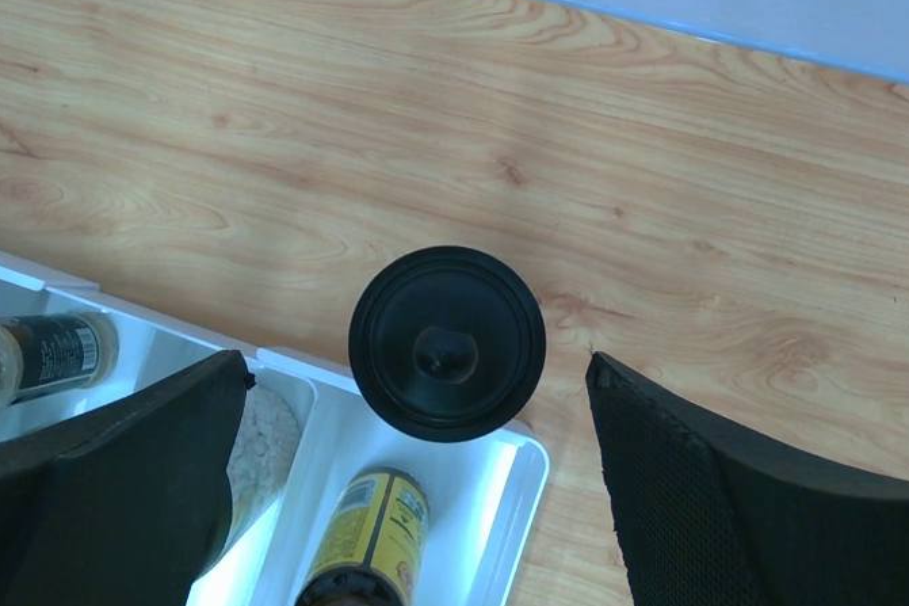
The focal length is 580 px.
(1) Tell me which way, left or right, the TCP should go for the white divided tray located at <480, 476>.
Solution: For the white divided tray located at <480, 476>, it's right.
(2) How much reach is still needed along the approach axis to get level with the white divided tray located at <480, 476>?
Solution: Approx. 3.3 cm.
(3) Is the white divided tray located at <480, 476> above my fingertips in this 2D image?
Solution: No.
